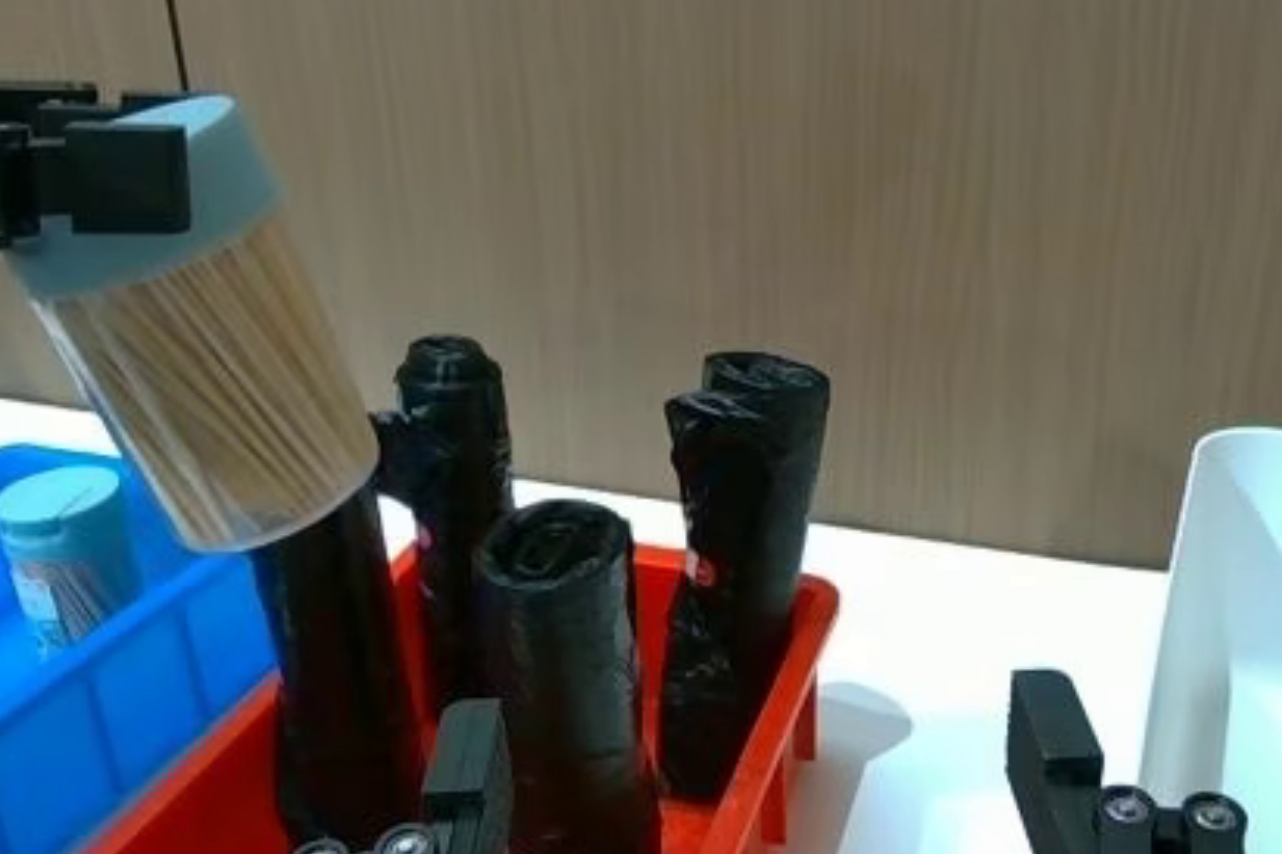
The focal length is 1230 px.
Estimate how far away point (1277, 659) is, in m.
0.517
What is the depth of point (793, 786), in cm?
47.5
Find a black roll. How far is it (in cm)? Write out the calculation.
Location: (747, 431)
Edges: (691, 795), (754, 354)
Size in pixels = sqrt((754 - 691)**2 + (795 - 354)**2) = 445 px
True size ~ 16.6 cm
Distance = focal length * true size / size in pixels = 1230 * 16.6 / 445 = 45.9 cm
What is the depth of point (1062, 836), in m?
0.138
